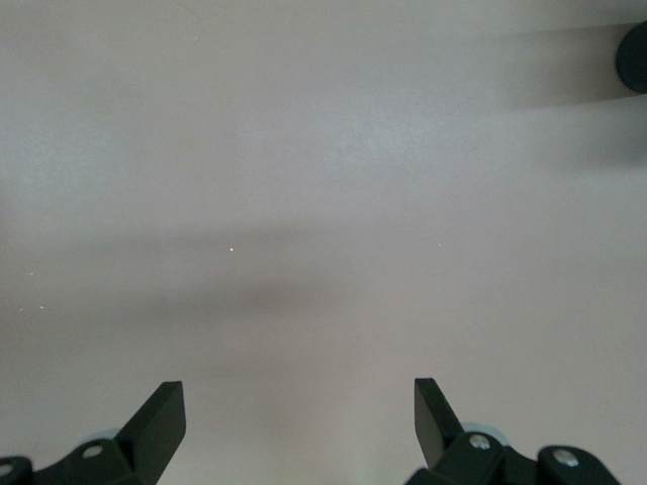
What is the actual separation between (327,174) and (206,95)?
20.4 cm

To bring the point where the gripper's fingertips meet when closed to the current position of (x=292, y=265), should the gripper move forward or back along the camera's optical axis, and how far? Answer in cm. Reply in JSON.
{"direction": "forward", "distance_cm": 42.6}

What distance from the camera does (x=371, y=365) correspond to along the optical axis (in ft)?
2.009

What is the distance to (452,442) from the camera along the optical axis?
0.113 m

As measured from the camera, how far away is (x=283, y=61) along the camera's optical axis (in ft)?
1.793

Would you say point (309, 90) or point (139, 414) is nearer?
point (139, 414)

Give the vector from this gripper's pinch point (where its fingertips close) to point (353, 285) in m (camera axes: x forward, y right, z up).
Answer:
(0.430, 0.052, -0.003)

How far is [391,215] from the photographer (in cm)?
57.8

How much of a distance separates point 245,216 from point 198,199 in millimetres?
73

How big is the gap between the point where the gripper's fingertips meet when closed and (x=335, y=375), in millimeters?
476

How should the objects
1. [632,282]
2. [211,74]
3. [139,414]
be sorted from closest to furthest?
[139,414] < [211,74] < [632,282]

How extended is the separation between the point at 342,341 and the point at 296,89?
1.244ft

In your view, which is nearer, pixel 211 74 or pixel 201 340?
pixel 211 74

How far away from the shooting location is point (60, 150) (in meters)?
0.567

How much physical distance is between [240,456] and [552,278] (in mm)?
570

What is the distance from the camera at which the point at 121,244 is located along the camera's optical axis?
58.7 cm

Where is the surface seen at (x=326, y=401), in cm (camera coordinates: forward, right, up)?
(62.2, 0.0, -25.1)

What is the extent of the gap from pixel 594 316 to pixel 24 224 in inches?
34.66

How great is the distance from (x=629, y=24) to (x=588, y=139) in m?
0.158

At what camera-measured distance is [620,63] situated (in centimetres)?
53.8

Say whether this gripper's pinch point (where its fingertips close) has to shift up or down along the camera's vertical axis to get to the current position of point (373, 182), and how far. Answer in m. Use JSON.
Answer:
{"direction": "up", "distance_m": 0.150}

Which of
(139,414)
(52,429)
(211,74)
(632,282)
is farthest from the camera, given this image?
(52,429)

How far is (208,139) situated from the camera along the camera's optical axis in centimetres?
56.3

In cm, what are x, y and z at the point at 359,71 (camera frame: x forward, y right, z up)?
(54.8, 4.7, 24.3)

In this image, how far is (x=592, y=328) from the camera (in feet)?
1.973

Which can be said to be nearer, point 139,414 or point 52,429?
point 139,414

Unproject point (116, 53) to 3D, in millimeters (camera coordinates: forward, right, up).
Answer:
(546, -295, 270)
